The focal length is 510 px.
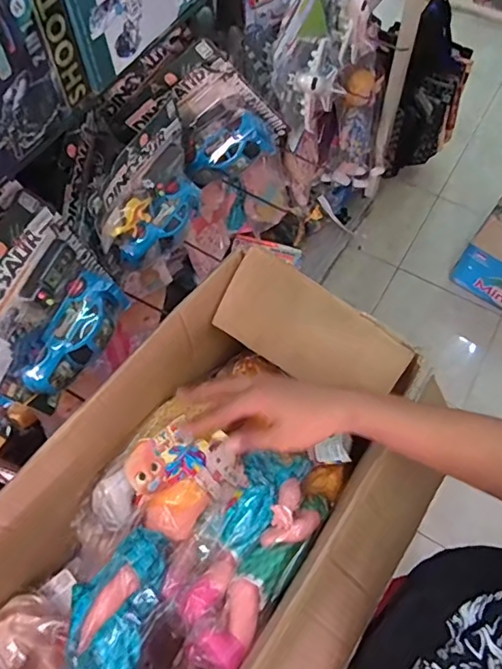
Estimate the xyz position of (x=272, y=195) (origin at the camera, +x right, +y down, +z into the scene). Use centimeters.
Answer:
(5.5, -35.5, 127.3)

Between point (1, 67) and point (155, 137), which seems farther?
point (155, 137)

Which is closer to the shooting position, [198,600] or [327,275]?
[198,600]

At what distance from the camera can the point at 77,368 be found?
0.646m

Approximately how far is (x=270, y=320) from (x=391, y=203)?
1.353 m

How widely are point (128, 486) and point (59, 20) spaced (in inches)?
19.34

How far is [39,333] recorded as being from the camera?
605 mm

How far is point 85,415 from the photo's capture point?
0.610m

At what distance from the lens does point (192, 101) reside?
720 millimetres

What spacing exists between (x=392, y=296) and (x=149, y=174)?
1.286 metres

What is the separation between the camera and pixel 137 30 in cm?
48.3

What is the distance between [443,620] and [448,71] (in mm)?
1584

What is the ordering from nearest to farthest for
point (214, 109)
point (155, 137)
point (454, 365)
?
point (155, 137) < point (214, 109) < point (454, 365)

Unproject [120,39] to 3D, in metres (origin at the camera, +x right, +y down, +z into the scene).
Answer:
(-0.122, -0.278, 0.473)

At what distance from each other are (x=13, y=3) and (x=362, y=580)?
61.0cm

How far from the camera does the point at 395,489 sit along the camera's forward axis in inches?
21.95

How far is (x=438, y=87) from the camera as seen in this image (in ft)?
5.032

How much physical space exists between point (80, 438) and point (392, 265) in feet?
4.672

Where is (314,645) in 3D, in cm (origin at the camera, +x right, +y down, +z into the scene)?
(6.5, 30.8, 52.7)

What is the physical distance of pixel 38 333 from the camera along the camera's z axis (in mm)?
604

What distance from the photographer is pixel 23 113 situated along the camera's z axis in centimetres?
42.1

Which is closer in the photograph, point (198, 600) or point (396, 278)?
point (198, 600)

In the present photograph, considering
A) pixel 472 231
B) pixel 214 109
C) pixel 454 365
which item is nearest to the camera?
pixel 214 109
